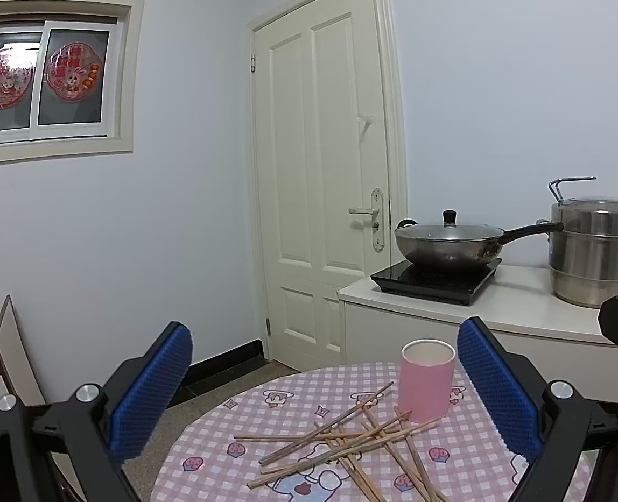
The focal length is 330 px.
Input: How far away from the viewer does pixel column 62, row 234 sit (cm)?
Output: Close to 119.4 centimeters.
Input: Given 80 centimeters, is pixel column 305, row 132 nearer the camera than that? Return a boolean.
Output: False
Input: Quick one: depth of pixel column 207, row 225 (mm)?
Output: Around 1733 millimeters.
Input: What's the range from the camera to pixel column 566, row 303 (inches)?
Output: 23.7 inches, roughly.
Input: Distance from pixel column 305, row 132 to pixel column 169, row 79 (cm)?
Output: Around 78.5 centimeters, point to point.
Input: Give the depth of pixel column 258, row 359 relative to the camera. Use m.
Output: 2.003 meters from the camera.
